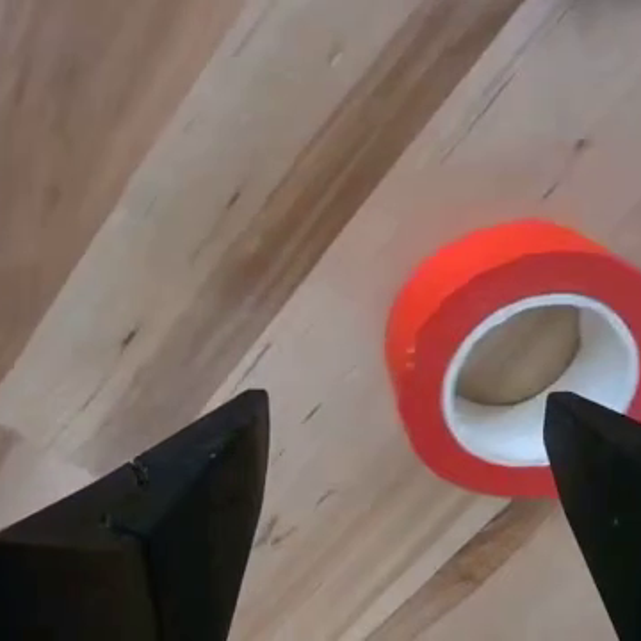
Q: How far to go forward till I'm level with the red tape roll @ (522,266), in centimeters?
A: 1.9 cm
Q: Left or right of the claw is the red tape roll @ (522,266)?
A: right
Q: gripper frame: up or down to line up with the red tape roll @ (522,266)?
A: up
